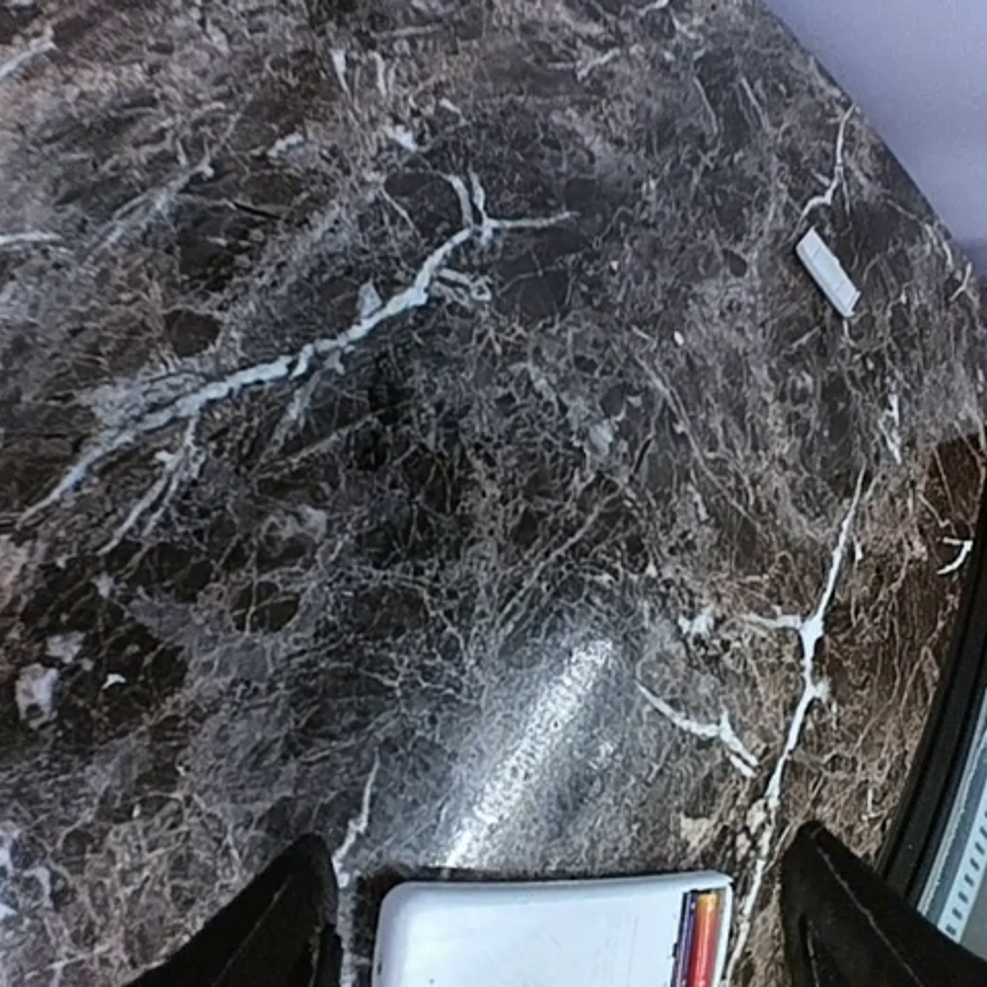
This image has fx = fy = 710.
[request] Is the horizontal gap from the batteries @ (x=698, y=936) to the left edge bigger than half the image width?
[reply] yes
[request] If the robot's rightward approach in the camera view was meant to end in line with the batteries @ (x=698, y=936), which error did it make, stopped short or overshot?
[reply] stopped short
